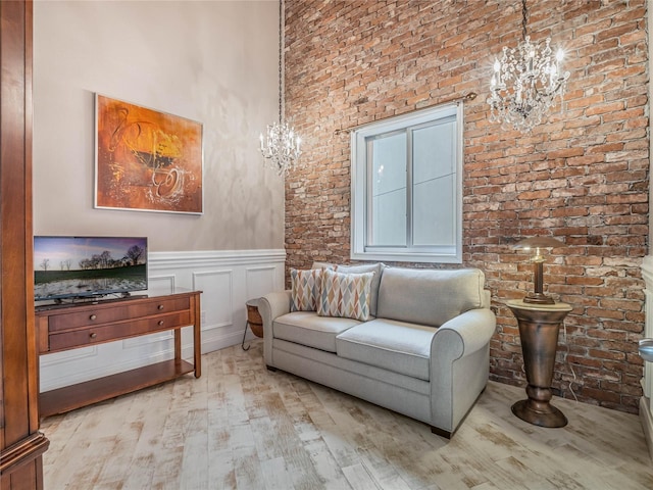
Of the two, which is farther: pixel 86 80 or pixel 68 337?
pixel 86 80

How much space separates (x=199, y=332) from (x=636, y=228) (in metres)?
3.32

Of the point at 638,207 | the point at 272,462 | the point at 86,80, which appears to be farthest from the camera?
the point at 86,80

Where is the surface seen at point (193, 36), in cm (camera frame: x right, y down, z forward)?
(-137, -214, 351)

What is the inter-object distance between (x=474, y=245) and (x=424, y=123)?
4.50 feet

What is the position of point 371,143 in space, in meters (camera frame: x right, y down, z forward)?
(0.52, -1.17, 3.93)

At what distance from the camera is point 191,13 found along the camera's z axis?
137 inches

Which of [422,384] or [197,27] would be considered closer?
[422,384]

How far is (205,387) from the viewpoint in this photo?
9.12ft

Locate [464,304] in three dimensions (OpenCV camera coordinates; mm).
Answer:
(1044, 451, 2584)

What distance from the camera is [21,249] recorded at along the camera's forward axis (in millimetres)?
648

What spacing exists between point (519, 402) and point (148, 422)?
8.25ft

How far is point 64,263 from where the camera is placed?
2379 millimetres

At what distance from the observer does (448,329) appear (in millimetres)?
2021

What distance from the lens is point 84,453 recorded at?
6.26 ft

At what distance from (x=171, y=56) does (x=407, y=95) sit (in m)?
2.34

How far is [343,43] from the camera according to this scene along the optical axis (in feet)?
12.8

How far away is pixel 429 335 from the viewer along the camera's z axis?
243cm

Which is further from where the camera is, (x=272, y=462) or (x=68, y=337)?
(x=68, y=337)

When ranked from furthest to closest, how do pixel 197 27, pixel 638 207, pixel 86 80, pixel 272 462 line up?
1. pixel 197 27
2. pixel 86 80
3. pixel 638 207
4. pixel 272 462

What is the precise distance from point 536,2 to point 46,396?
15.3ft

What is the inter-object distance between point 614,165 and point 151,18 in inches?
158

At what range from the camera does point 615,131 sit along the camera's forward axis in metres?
2.33
